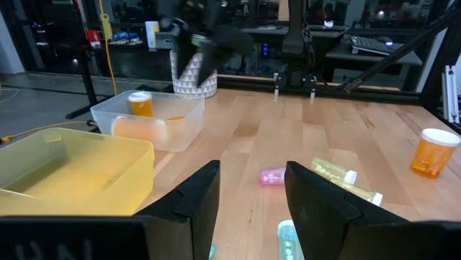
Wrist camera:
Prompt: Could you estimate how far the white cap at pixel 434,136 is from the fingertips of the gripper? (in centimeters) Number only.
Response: 38.6

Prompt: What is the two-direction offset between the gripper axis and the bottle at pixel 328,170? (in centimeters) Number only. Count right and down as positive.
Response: [13.9, 12.3]

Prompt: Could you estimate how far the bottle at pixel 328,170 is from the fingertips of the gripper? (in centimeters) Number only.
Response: 29.1

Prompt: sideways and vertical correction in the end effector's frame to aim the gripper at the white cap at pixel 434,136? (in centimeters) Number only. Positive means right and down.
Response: [29.8, 7.1]

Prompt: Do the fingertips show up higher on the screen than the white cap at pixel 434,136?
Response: no

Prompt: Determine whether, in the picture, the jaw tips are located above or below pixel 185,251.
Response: above

